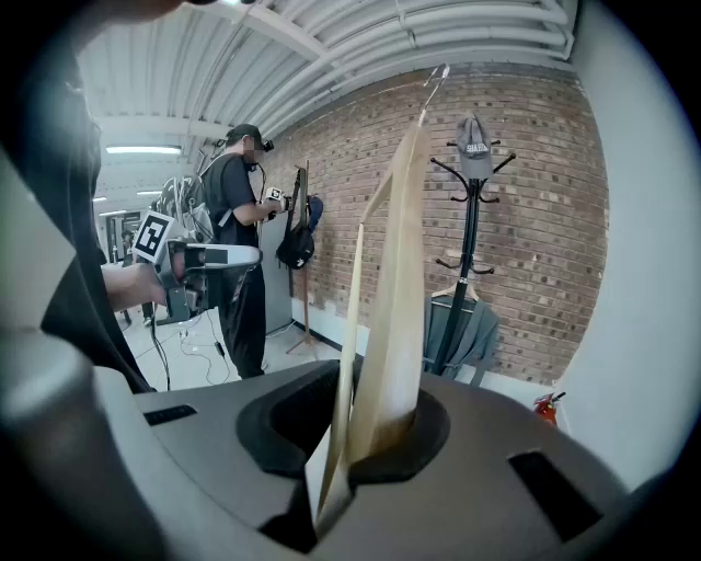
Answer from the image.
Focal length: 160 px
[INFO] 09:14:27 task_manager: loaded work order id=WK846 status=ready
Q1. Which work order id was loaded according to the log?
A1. WK846

Q2. In this picture, how far from the camera is the coat rack at (472, 240) in m? Round it.
A2. Approximately 0.6 metres

Q3. Checking: how far is point (368, 285) from my camera right now in m? Round it.
A3. Approximately 1.4 metres

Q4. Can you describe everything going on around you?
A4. A wooden hanger with a metal hook is right in front of the camera, in a room with a brick wall and a white ceiling with pipes. A black coat stand holds a grey cap and a grey garment, and a person in dark clothes and a cap stands by another stand with a dark bag on it. Another person's arm on the left reaches toward a hand-held device with a black-and-white square marker.

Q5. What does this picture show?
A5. It shows a close-up of a wooden hanger at the gripper, with people using hand-held devices and coat stands by a brick wall behind it.

Q6. Quick one: point (338, 180) or point (323, 275), which is farther out from the camera?
A6. Point (323, 275)

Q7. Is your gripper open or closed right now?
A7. Closed on a wooden hanger

Q8. How much distance separates the camera from point (207, 350) in m? Round it.
A8. Approximately 1.3 metres

